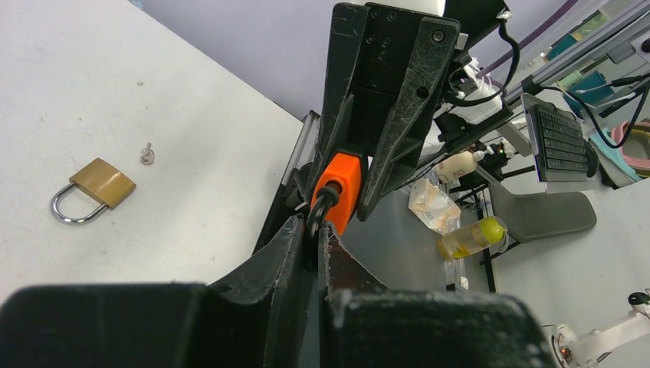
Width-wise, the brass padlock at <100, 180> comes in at 0.062 metres.
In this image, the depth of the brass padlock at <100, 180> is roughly 0.466 metres.
